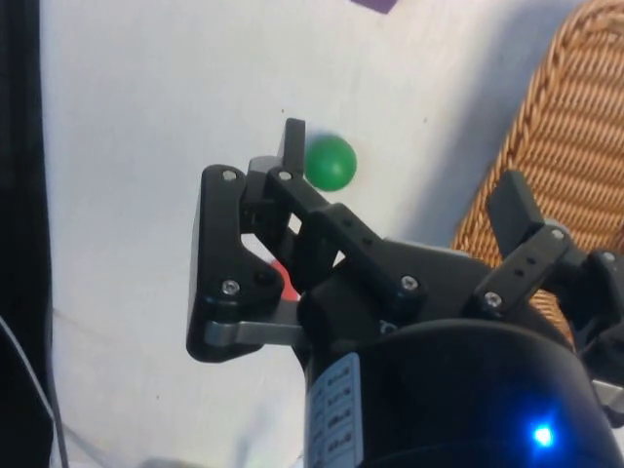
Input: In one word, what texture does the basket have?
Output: Woven
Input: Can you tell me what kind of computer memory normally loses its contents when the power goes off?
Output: RAM (volatile memory)
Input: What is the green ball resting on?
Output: The green ball is on a white surface.
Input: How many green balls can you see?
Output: You can see one green ball.
Input: From the camera, how far is the basket seen at (575, 117) (inches)?
Output: Measured from the camera, the basket seen at (575, 117) is 18.0 inches away.
